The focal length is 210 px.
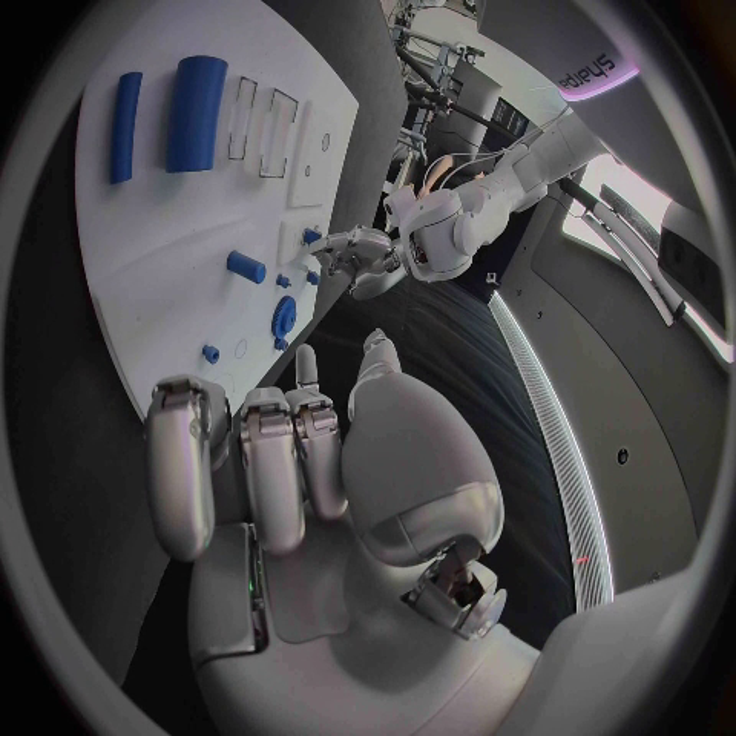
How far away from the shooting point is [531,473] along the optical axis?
97.0 cm

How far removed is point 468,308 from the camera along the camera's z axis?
2289 millimetres

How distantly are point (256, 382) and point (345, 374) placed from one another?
0.62 metres

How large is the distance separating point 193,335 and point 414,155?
1883mm

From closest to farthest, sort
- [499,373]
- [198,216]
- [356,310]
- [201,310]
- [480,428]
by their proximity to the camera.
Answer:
[198,216]
[201,310]
[480,428]
[356,310]
[499,373]

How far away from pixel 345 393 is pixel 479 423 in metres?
0.78

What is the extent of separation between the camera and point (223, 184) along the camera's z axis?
0.12 m

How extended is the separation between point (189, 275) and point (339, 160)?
0.894 ft

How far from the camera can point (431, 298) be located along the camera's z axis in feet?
6.32

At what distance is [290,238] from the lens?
0.24 m

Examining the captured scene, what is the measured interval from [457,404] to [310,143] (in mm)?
1130

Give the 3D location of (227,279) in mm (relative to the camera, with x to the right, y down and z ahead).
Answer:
(-120, -63, 156)

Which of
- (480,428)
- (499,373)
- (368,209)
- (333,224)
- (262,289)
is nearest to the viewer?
(262,289)

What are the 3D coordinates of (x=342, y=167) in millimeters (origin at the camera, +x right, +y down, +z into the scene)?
(-34, -285, 304)

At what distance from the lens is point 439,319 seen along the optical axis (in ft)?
5.48

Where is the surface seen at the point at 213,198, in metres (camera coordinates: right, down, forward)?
(-0.114, -0.104, 0.114)

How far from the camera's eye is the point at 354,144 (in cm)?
30.1

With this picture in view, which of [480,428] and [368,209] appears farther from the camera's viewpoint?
[480,428]

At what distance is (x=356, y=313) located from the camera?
48.18 inches

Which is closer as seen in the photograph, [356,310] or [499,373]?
[356,310]

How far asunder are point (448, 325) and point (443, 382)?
685mm

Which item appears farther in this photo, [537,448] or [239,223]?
[537,448]

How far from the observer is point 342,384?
0.89 metres
